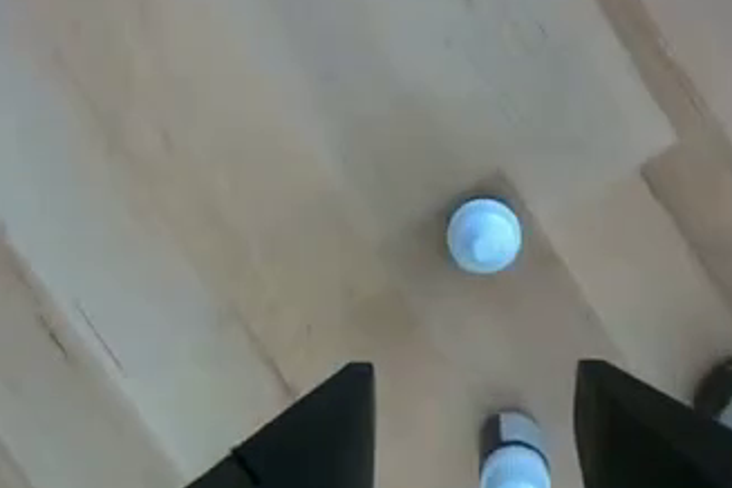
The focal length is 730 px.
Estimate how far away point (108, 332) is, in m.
0.220
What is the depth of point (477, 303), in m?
0.209
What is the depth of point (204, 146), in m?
0.207
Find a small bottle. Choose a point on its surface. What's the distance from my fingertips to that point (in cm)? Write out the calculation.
Where the fingertips would meet: pixel (494, 403), depth ≈ 10.9 cm
Small bottle: pixel (511, 437), depth ≈ 20.1 cm
Ahead = object depth − fingertip depth = 20.1 − 10.9 = 9.2 cm
Right of the fingertips ≈ 1.4 cm
Down from the fingertips ≈ 2.5 cm
Distance = √(ahead² + right² + down²) = √(9.2² + 1.4² + 2.5²) = 9.6 cm
